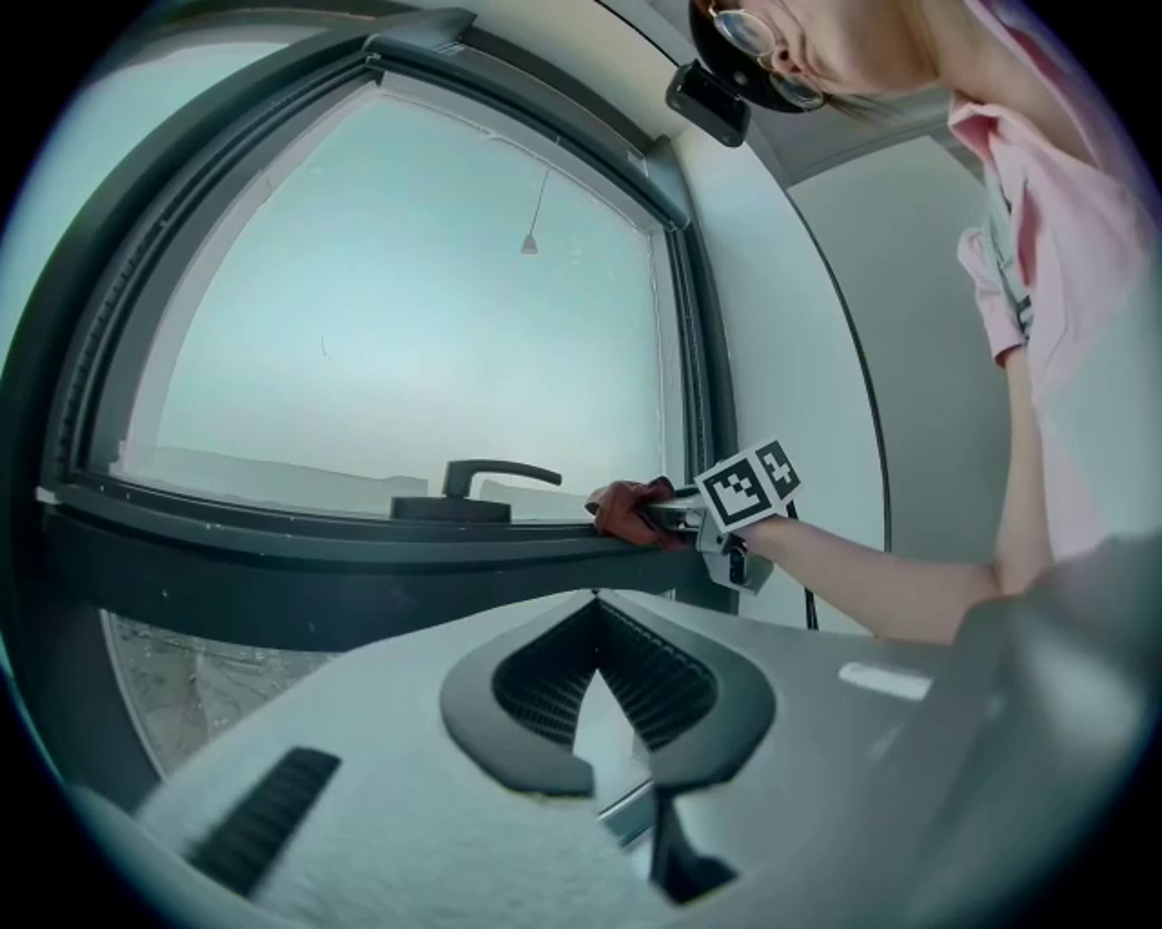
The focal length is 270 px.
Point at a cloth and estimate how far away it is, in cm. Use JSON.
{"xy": [614, 505], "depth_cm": 33.1}
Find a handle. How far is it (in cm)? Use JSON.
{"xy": [458, 479], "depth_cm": 25.6}
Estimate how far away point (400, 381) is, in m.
0.255
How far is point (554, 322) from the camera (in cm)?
39.4
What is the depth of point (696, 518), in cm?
29.6
